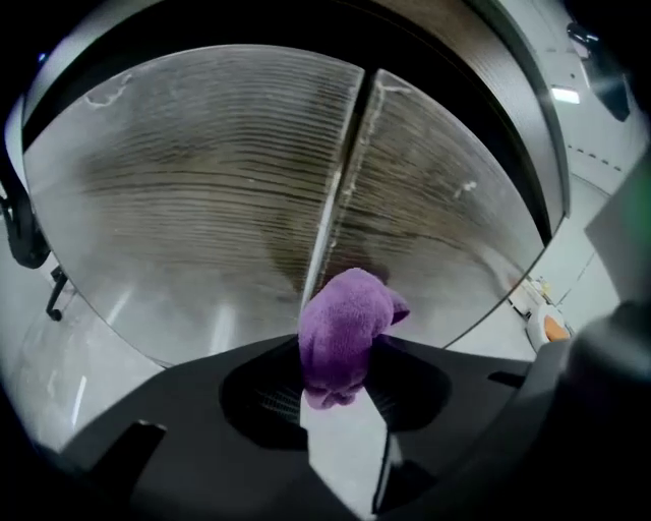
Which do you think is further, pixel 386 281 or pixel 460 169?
pixel 386 281

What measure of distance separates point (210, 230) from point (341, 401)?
14.0 cm

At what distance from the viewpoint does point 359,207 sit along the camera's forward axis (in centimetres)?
7.3

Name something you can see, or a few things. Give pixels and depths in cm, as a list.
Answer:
- cabinet doors (193, 173): 5.0 cm

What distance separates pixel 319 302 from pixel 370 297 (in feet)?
0.094

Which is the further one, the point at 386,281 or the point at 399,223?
the point at 386,281

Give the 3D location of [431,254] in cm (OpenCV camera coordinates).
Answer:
(7.5, -0.3, 9.9)

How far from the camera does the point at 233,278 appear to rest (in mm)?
89

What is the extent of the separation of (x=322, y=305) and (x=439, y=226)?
88 mm

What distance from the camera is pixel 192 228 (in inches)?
2.55

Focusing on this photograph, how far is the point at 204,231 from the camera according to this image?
0.067 meters

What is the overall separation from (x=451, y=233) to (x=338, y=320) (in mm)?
94

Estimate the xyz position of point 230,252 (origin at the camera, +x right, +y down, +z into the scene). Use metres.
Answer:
(-0.054, -0.003, 0.078)

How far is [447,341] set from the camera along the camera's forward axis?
0.273 meters

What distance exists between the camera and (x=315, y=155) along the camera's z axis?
0.183ft

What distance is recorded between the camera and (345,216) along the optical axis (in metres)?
0.076

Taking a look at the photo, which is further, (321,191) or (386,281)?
(386,281)

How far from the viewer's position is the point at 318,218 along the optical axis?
74 mm
